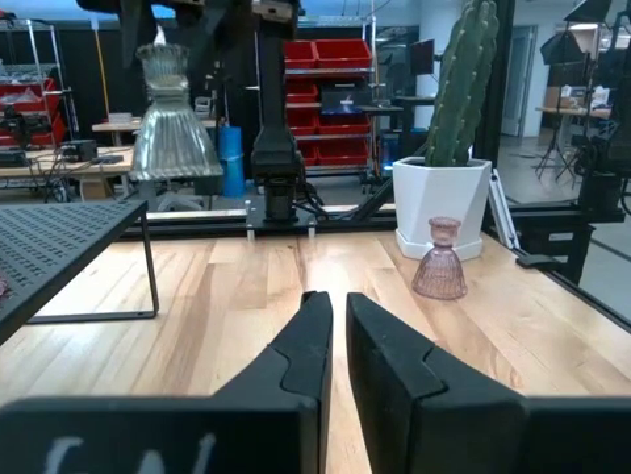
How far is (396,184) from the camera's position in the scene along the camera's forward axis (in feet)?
2.160

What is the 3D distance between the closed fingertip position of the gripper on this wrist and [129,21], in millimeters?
292

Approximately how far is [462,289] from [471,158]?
0.256 metres

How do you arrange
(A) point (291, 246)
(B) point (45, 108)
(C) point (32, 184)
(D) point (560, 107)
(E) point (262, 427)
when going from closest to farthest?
1. (E) point (262, 427)
2. (A) point (291, 246)
3. (C) point (32, 184)
4. (B) point (45, 108)
5. (D) point (560, 107)

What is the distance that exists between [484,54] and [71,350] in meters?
0.611

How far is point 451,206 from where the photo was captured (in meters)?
0.608

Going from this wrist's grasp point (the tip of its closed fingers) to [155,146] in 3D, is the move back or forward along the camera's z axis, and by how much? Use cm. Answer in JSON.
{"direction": "forward", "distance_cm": 18.2}

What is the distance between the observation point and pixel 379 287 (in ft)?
1.835

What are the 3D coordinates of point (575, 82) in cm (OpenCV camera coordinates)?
(232.0, -138.2, 386.3)

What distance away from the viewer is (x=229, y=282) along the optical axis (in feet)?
1.911

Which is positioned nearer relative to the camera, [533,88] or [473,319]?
[473,319]

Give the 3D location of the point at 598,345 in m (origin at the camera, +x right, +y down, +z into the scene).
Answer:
(0.284, 0.109, 0.432)

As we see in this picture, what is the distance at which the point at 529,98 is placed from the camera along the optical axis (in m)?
4.171

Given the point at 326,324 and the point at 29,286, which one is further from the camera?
the point at 29,286

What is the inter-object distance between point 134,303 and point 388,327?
0.504 m

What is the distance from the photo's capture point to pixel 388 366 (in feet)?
0.233

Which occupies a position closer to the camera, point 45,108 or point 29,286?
point 29,286

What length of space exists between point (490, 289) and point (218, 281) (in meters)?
0.360

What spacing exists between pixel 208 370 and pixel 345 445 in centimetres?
15.2

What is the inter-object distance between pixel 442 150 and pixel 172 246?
18.08 inches

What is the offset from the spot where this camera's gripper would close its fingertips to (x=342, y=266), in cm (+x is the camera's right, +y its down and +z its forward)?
(3.2, 2.3, 51.8)

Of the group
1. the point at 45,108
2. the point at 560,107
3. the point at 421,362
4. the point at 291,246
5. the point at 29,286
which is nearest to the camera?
the point at 421,362

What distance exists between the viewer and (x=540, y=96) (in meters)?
4.120

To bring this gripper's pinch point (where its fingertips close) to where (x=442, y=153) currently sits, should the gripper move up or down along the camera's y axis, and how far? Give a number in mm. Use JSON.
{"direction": "up", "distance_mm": 140}

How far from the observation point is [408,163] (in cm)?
67.1

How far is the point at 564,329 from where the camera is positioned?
45.9cm

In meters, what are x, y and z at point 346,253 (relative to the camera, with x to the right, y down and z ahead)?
(0.048, 0.026, 0.674)
